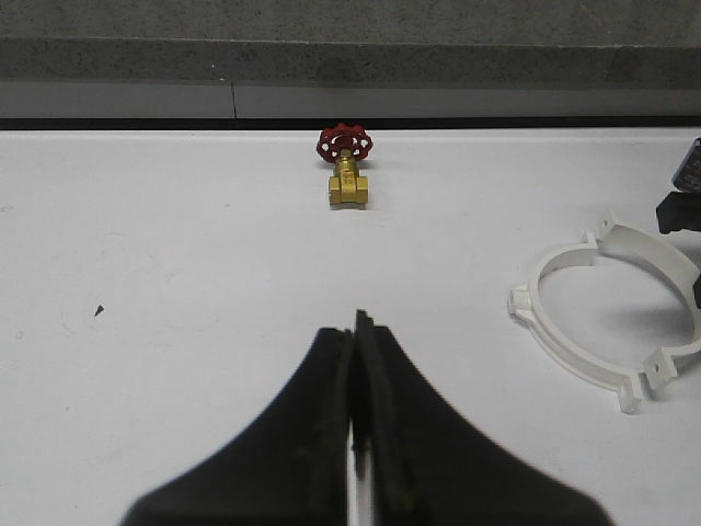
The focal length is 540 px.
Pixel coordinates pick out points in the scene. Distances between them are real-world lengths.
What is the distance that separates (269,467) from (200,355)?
317mm

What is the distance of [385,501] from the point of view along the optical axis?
64 mm

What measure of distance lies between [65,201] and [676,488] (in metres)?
0.50

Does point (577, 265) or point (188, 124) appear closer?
point (577, 265)

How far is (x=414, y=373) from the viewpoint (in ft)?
0.33

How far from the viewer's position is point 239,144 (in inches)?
21.27

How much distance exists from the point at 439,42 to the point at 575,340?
0.960 feet

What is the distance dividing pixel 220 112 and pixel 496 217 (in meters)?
0.29

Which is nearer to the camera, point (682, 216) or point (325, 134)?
point (682, 216)

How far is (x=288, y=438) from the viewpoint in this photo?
74 mm

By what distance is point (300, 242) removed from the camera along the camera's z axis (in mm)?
447

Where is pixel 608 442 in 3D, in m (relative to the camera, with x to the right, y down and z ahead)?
(0.159, 0.125, 0.334)

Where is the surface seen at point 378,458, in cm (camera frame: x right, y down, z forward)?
(0.4, 3.0, 7.3)

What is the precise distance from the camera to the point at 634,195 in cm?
50.8

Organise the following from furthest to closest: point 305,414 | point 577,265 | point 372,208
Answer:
point 372,208
point 577,265
point 305,414

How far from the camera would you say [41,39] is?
0.47 metres

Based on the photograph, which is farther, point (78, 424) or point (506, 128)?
point (506, 128)

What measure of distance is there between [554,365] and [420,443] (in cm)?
33.2

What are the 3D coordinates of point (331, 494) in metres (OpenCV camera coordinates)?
(-0.002, 0.029, 0.061)

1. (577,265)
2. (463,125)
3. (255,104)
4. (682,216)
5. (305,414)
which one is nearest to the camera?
(305,414)

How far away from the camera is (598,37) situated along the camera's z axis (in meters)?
0.52

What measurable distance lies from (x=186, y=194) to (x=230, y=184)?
4.0 cm

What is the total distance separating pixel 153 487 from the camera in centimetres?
30.2
